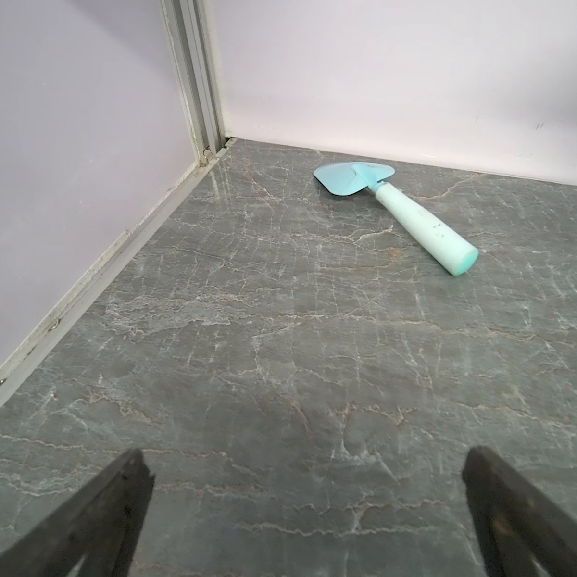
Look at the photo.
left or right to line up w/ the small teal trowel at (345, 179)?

Easy: right.

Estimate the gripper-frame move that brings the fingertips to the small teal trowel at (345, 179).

It's 4.5 cm to the right, 3.0 cm up and 26.5 cm forward in the gripper's frame.

